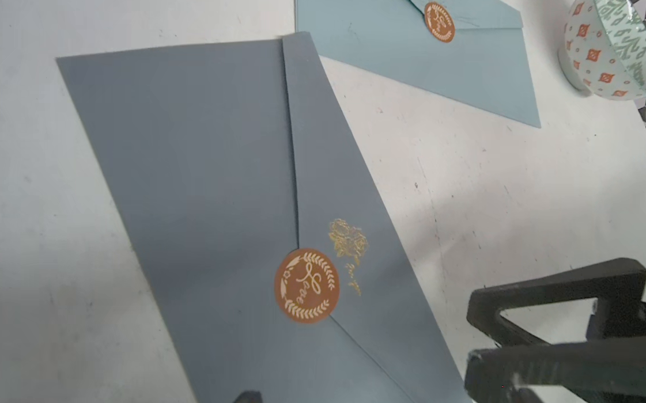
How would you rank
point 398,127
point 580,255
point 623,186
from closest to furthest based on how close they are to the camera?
1. point 398,127
2. point 580,255
3. point 623,186

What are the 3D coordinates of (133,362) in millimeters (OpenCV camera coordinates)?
(-63, 51, 142)

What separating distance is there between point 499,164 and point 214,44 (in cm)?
20.2

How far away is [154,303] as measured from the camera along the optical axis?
14.9 centimetres

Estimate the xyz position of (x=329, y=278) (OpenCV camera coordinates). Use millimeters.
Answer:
(5, 33, 182)

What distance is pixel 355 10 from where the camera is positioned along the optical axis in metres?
0.235

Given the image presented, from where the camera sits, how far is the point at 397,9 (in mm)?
254

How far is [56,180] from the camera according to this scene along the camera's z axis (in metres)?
0.145

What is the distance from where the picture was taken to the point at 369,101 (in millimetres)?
222

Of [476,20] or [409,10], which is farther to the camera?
[476,20]

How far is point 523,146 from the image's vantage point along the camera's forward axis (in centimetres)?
28.6

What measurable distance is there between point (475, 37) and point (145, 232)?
0.268 meters

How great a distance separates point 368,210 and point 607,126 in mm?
329

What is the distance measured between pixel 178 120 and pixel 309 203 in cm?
6.6

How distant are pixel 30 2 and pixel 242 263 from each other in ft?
0.399

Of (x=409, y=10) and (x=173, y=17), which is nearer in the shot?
(x=173, y=17)

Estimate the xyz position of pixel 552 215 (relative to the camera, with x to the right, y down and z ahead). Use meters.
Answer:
(0.178, 0.010, 0.280)

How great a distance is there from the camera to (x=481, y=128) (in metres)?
0.267

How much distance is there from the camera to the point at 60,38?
0.157 m

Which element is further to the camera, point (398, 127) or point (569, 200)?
point (569, 200)

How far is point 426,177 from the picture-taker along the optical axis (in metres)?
0.229

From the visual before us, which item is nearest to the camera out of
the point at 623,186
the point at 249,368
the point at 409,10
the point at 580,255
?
the point at 249,368
